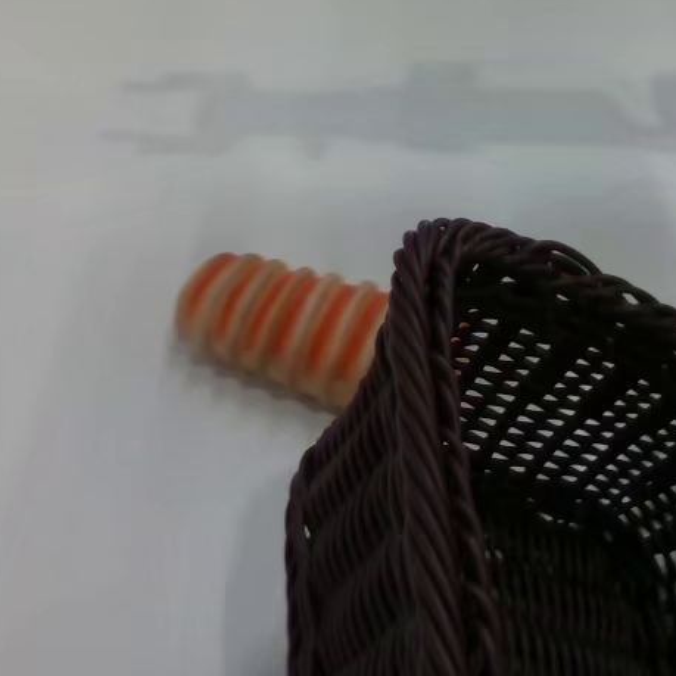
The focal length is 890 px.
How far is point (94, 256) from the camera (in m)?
0.56
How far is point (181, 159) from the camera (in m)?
0.61
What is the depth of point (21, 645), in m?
0.40
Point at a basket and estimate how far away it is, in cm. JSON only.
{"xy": [489, 454], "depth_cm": 40.2}
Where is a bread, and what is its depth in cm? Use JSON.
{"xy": [282, 323], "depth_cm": 44.8}
